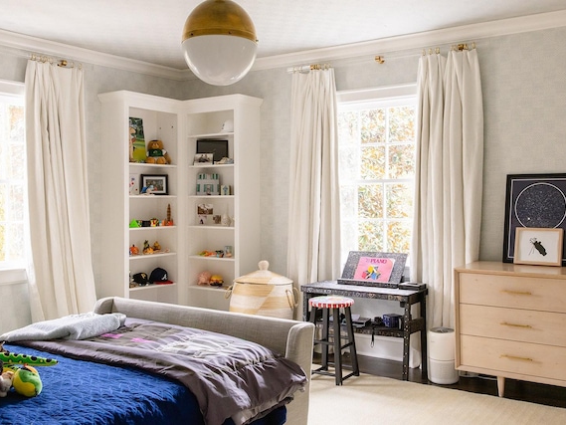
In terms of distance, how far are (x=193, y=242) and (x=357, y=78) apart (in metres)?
2.23

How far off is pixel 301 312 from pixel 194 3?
9.03 feet

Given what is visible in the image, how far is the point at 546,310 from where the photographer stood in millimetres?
3749

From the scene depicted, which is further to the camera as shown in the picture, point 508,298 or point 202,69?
point 508,298

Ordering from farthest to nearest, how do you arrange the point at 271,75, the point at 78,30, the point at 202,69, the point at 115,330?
the point at 271,75
the point at 78,30
the point at 115,330
the point at 202,69

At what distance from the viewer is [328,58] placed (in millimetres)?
5258

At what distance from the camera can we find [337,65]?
5.24 m

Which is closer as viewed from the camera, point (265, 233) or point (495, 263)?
point (495, 263)

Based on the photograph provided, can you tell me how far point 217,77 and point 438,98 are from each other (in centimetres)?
266

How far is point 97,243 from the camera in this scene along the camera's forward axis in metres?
5.44

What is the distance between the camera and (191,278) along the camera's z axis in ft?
19.4

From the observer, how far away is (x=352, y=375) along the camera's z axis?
14.9 ft

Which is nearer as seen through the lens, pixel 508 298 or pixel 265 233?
pixel 508 298

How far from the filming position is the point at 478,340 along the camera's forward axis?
13.2 ft

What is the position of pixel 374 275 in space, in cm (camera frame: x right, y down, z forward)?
(74, 50, 483)

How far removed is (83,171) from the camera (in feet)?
17.0

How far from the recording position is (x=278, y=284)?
502cm

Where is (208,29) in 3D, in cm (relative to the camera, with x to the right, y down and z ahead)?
(-29, -70, 232)

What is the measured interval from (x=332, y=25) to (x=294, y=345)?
2610 millimetres

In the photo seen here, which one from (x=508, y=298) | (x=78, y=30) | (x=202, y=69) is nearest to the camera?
(x=202, y=69)

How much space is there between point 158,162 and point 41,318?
1764mm

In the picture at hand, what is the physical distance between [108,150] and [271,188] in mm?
1497

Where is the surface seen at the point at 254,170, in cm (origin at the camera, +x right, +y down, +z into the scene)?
(-27, -39, 567)
